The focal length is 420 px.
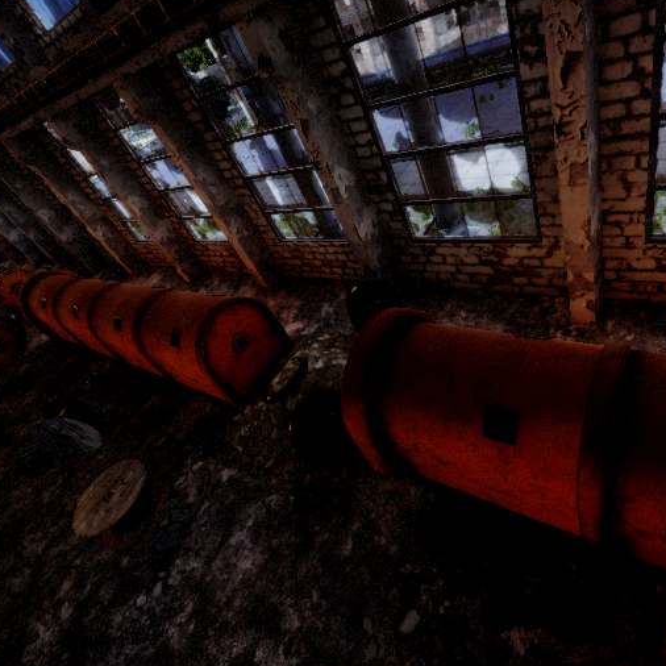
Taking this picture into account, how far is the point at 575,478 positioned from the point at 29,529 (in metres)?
11.5

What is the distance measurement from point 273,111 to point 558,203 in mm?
7124

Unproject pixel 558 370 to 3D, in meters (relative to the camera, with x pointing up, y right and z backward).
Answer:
(-0.43, 2.66, -4.79)

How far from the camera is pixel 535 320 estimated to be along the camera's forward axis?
321 inches

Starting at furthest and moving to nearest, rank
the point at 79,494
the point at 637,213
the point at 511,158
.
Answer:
the point at 511,158 > the point at 79,494 > the point at 637,213

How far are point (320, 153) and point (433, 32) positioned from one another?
70.9ft

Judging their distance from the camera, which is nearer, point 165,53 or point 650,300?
point 650,300

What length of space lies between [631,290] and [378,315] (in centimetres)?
478

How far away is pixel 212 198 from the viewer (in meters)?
11.4

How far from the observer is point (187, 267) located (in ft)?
52.5

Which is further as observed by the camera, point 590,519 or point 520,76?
point 520,76

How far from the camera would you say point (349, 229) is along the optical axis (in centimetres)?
912

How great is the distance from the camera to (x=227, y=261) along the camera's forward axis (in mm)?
15163

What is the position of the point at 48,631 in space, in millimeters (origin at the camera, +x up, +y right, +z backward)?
(-5376, -5123, -8196)

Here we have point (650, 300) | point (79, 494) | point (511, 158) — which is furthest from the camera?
point (511, 158)

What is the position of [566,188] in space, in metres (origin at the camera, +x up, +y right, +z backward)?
(2.11, 3.41, -5.85)

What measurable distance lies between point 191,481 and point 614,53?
33.7 feet

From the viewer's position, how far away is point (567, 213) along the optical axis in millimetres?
6118

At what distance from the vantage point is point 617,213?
647 centimetres

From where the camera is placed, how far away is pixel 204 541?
26.3 feet

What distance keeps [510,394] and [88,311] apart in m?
12.4

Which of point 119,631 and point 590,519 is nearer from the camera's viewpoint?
point 590,519

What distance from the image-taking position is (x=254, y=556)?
7.40 metres
